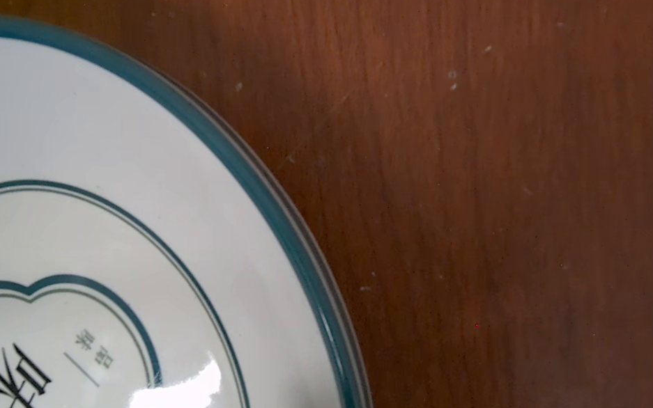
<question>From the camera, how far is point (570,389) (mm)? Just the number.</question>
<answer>114</answer>
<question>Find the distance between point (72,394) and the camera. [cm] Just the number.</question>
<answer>12.7</answer>
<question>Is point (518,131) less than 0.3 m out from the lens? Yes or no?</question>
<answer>Yes.</answer>
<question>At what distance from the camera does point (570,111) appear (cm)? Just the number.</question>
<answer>11.2</answer>
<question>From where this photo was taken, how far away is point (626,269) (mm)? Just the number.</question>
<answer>111</answer>
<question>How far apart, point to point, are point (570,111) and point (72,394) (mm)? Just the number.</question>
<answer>147</answer>
